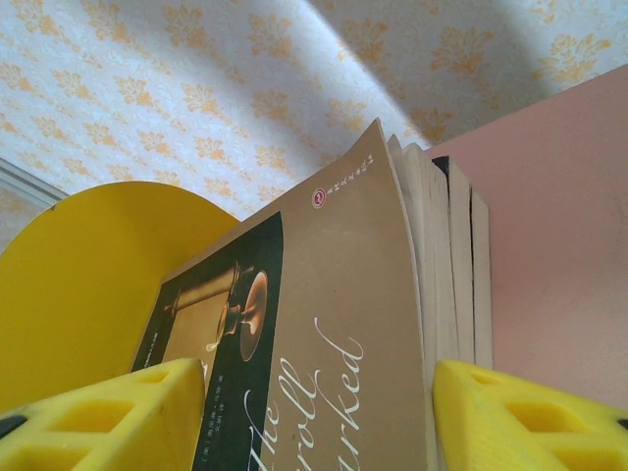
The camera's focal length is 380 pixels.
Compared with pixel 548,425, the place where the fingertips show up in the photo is higher.
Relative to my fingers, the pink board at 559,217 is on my right.
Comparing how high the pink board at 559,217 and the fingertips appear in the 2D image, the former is higher.
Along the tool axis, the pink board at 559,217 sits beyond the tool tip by 6 centimetres.
